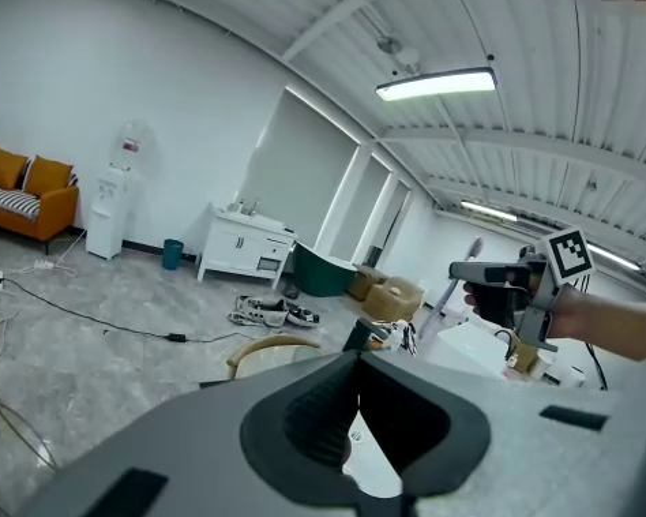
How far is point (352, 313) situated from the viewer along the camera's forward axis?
2.86 metres

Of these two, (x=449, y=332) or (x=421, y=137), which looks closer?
(x=449, y=332)

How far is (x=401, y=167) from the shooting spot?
3.77 meters

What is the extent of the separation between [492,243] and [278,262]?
4675 millimetres

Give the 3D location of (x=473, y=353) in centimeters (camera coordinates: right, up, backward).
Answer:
(134.7, -89.6, -148.3)

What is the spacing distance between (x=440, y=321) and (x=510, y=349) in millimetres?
2680

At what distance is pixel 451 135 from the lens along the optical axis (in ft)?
6.58

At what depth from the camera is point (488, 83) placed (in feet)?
2.86

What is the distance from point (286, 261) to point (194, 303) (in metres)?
1.47

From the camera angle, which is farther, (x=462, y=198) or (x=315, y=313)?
(x=462, y=198)

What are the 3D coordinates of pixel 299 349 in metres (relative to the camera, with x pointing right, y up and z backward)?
(-0.060, -0.217, -0.472)

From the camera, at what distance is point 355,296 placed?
3512 mm

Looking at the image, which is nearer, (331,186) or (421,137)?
(421,137)

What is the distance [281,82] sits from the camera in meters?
2.11

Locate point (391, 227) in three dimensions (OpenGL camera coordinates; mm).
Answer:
(1569, 726, -4496)

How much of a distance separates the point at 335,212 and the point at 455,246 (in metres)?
3.37

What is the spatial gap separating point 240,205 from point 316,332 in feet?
5.58

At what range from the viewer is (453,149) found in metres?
2.45

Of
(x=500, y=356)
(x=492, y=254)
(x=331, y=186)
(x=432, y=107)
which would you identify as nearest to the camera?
(x=500, y=356)

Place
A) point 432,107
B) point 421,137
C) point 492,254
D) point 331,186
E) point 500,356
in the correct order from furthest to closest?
point 492,254, point 331,186, point 421,137, point 432,107, point 500,356

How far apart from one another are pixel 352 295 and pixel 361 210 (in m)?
1.58

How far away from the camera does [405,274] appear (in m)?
5.19

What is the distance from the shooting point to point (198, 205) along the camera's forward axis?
222.8 centimetres
